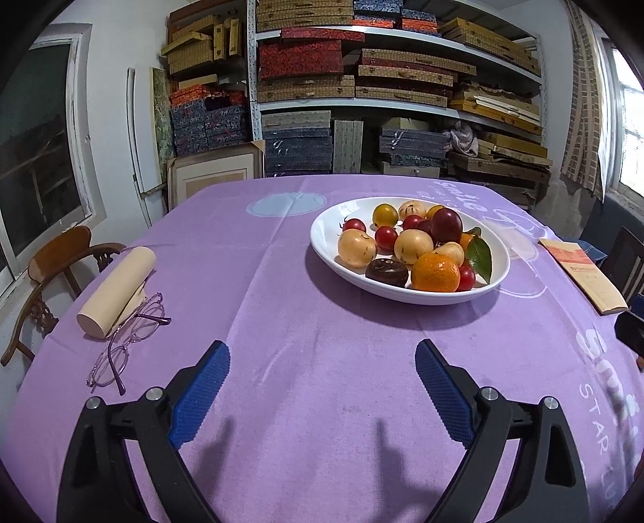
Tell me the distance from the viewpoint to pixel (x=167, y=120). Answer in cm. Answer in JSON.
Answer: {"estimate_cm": 113.9}
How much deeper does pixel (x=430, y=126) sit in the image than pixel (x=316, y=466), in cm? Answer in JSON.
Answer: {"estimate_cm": 115.1}
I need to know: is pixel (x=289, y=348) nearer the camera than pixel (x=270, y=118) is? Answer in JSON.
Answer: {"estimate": true}
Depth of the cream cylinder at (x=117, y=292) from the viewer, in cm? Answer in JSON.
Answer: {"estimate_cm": 21.7}
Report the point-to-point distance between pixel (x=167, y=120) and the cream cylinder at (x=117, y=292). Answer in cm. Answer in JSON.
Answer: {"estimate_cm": 158.5}
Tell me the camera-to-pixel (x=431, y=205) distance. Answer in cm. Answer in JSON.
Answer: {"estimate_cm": 37.5}
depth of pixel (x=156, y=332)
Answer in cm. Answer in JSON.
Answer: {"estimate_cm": 20.8}
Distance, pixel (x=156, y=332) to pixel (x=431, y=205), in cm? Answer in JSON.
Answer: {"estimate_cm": 42.7}
